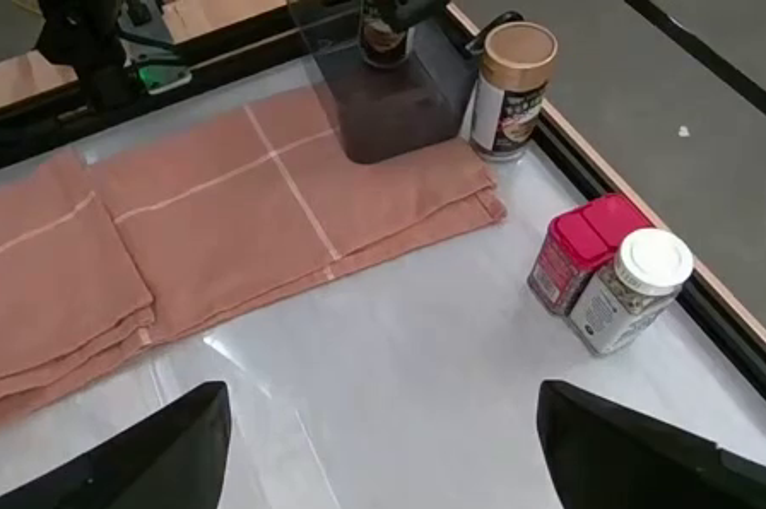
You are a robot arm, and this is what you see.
Q1. Tell me: does a rightward step of the gripper take it away from the red-lidded jar at pixel [587, 231]?
(A) Yes (B) No
A1. (B) No

Q2. What direction should the gripper shift laterally to get closer to the spice jar at pixel [631, 289]?
(A) right (B) left
A2. (A) right

